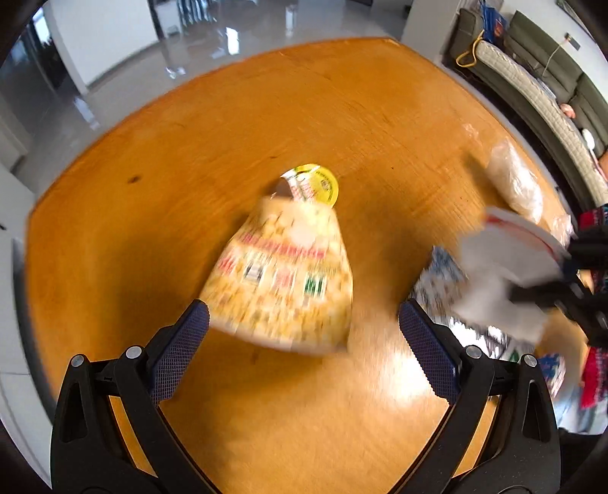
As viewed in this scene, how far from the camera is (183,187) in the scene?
17.6cm

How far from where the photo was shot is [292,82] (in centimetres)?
23.4

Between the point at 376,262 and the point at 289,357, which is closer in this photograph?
the point at 289,357

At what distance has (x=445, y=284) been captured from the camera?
0.505 feet

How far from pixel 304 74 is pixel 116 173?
0.828ft

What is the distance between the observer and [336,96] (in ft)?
0.75

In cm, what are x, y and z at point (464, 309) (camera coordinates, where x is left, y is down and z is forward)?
(-10.1, 4.1, 11.9)

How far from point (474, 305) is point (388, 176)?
0.13m

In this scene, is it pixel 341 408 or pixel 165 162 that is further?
pixel 165 162

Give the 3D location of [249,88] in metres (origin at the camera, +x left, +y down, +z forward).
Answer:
(0.065, -0.184, 0.226)

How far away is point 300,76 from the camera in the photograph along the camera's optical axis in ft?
0.79

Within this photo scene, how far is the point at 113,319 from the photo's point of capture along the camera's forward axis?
0.439ft

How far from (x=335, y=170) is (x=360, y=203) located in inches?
1.44

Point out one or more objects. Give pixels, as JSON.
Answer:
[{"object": "yellow corn-printed paper cup", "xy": [283, 289]}]

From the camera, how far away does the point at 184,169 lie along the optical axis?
182mm

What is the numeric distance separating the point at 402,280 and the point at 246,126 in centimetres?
19.5

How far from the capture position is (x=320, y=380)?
0.14 meters

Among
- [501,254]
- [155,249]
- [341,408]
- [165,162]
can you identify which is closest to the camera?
[501,254]
